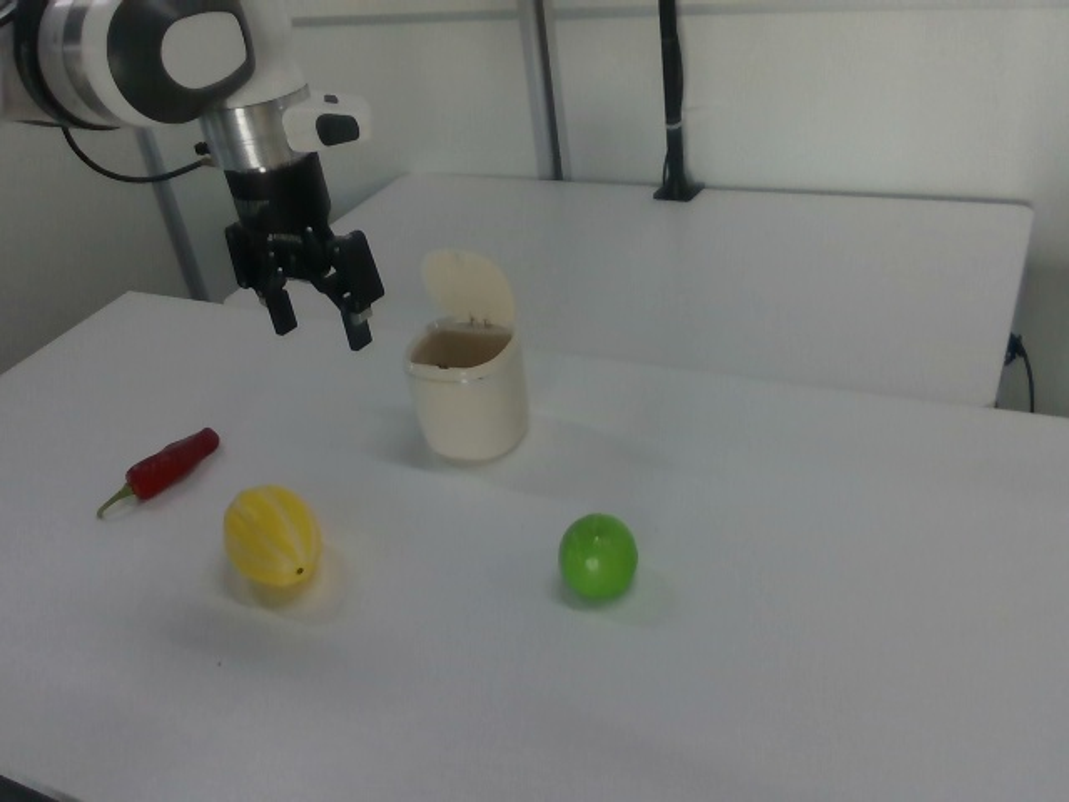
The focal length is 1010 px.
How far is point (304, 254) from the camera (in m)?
0.834
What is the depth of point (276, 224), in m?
0.803
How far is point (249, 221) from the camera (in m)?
0.808
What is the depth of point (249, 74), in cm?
73.7
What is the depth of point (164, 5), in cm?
65.6
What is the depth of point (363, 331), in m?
0.856
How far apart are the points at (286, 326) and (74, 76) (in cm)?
29.9
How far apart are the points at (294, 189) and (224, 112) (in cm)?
7.7
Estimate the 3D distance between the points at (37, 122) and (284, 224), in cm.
18.6
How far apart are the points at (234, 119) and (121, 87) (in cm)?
10.7
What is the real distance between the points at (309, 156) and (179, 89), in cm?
16.1
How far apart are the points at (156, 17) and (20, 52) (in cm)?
11.2
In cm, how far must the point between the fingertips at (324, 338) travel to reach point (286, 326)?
4.5
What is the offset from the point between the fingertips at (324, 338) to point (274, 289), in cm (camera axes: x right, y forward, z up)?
-4.5, 0.2, 4.3
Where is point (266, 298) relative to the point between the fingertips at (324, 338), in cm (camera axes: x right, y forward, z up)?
-5.3, 0.5, 3.6
